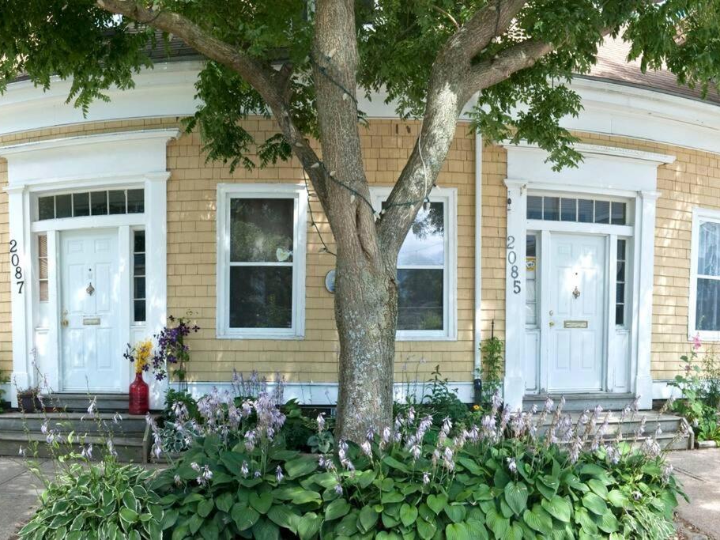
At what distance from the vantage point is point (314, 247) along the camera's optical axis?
7516 mm

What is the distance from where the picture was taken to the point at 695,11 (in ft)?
17.9

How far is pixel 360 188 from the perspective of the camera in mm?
4825

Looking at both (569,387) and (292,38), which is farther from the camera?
(569,387)

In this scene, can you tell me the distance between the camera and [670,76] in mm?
9267

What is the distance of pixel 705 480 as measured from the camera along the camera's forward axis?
6.17 meters

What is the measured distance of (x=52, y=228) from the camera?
800 centimetres

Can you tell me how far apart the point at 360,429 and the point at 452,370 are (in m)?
3.07

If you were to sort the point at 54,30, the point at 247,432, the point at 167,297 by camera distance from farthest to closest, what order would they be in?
the point at 167,297, the point at 54,30, the point at 247,432

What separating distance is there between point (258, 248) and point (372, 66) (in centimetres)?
251

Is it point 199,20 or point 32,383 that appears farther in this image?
point 32,383

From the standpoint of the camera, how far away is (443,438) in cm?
429

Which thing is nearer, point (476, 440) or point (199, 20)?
point (476, 440)

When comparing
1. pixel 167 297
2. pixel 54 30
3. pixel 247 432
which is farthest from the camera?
pixel 167 297

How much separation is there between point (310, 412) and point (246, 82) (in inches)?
145

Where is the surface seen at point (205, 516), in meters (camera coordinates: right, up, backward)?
(-0.96, -1.53, -4.08)

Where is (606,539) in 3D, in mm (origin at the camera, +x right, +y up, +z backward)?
(1620, -1771, -4286)

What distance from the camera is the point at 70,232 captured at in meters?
8.04

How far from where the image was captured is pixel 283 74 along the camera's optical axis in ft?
18.6

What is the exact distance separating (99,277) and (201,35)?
388 centimetres

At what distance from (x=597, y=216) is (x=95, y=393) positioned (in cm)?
652

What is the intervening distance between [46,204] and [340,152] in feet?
16.4

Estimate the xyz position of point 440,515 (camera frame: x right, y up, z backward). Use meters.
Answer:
(0.51, -1.55, -4.14)
